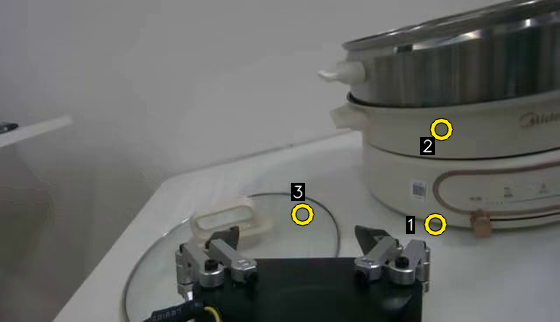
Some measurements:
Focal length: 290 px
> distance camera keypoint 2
0.28 m
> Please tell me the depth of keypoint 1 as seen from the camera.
0.34 m
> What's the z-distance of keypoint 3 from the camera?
0.43 m
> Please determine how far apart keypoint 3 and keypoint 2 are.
0.22 m
